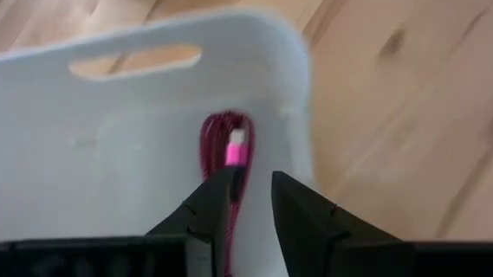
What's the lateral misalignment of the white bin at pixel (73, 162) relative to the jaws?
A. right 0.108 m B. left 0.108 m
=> B. left 0.108 m
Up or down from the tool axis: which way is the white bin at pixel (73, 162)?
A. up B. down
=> B. down
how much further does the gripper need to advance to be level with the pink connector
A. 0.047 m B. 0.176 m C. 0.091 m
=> A. 0.047 m
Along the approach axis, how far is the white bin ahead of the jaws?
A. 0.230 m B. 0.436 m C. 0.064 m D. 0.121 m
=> C. 0.064 m
